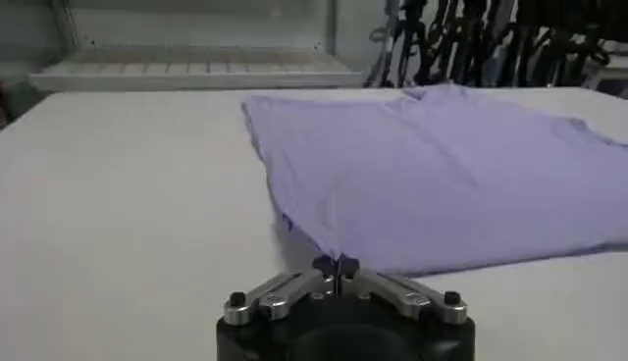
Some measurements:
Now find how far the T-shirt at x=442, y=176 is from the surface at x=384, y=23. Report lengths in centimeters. Straight line: 113.1 cm.
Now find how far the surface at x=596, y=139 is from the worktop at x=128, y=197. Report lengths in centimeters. Straight line: 66.4 cm.
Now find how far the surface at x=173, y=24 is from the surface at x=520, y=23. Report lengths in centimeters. Straight line: 135.9 cm.
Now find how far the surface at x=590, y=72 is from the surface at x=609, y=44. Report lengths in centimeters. Straight line: 42.8 cm.
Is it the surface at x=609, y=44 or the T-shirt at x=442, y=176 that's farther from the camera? The surface at x=609, y=44.
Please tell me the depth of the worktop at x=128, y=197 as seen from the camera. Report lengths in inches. Around 11.8 in.
